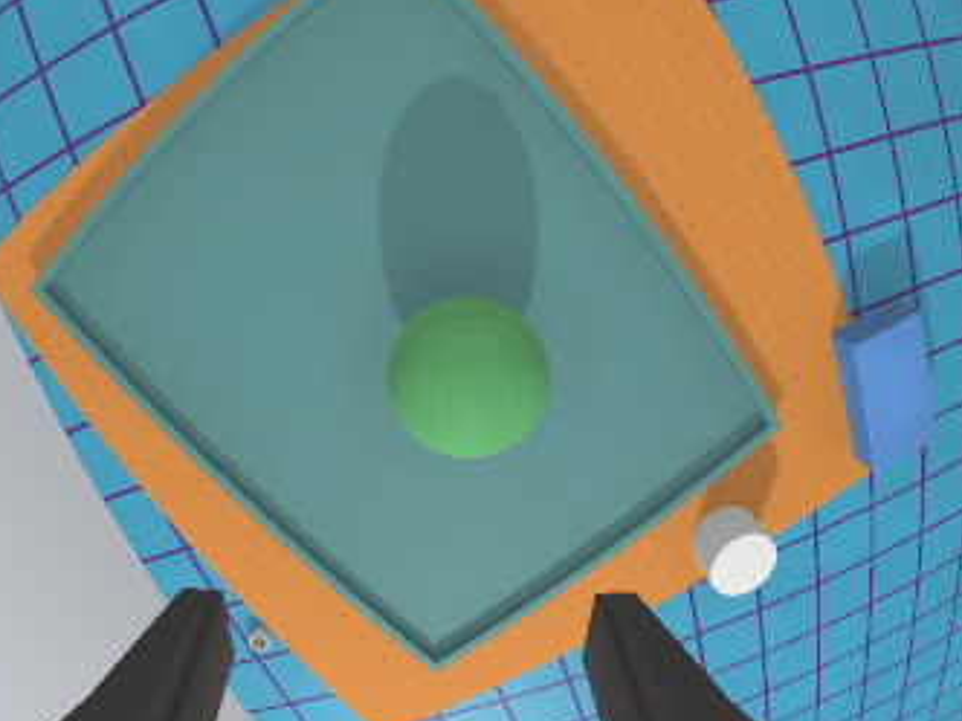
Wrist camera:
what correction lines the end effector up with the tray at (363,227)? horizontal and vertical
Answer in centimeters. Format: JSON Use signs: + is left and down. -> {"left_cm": 2.0, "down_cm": -4.5}
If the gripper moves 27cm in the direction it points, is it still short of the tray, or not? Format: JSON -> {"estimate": false}
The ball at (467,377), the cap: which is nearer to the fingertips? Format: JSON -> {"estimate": "ball"}
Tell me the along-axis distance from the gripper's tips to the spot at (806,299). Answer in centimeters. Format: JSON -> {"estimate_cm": 19.8}
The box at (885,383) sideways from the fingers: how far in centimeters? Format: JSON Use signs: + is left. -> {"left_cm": -24.4}
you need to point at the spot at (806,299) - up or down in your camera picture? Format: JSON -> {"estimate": "up"}
